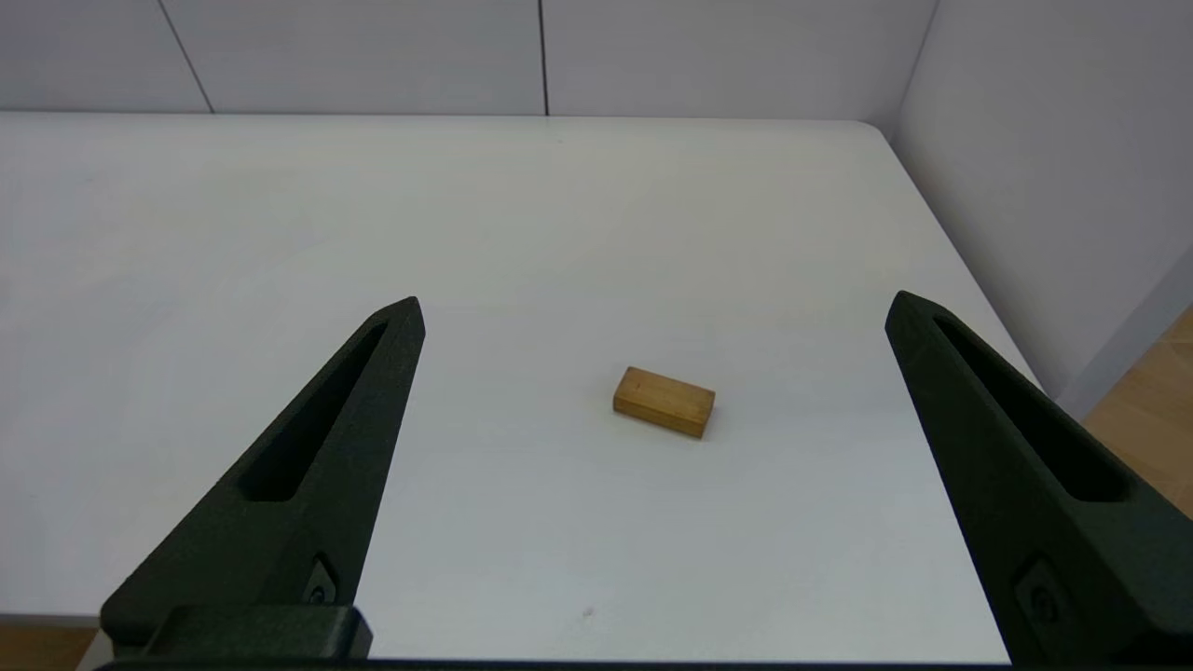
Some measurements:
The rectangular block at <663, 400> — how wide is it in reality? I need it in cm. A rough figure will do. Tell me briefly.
The rectangular block at <663, 400> has a width of 3 cm.
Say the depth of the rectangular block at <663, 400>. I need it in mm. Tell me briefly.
From the lens, the rectangular block at <663, 400> is about 355 mm away.
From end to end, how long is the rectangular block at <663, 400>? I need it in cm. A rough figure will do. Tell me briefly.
The real-world length of the rectangular block at <663, 400> comes to approximately 6 cm.
